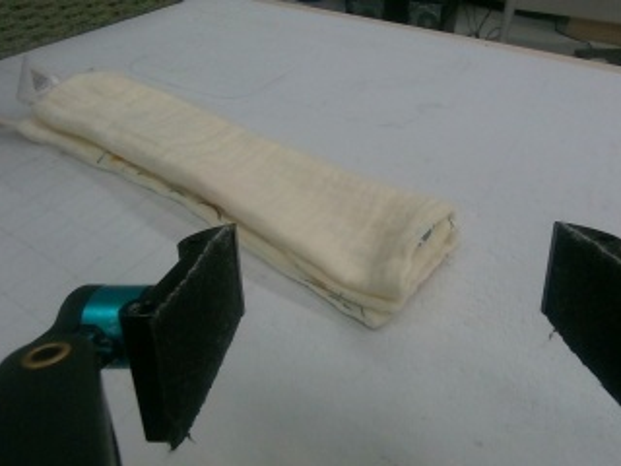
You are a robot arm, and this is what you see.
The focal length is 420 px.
Prompt: Depth check: is point (175, 313) in front of point (33, 263) from the camera's point of view? Write 1 for yes and 0 for no.
Response: 1

Prompt: How far off is point (557, 187) from whoever took this picture?
Response: That's 24.1cm.

Prompt: Any cloth in view? Write 1 for yes and 0 for no.
Response: 1

